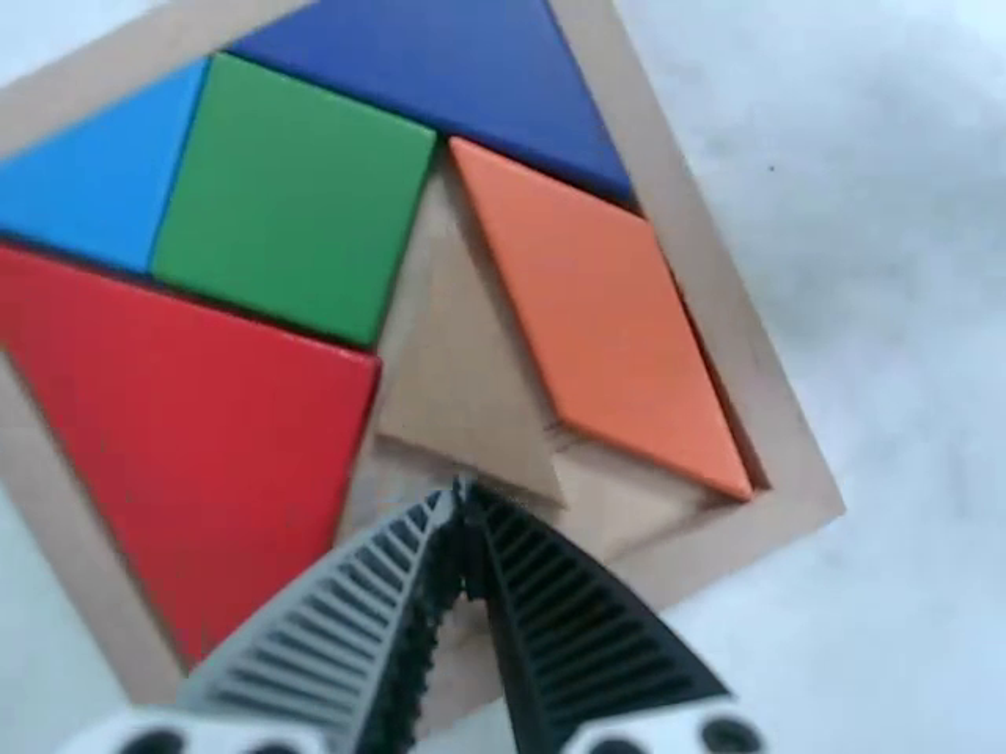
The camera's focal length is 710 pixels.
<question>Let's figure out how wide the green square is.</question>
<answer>That'd be about 37 mm.</answer>
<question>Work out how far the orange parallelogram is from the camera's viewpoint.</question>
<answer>Estimated at 117 mm.</answer>
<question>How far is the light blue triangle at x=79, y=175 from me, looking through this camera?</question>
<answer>That's 110 mm.</answer>
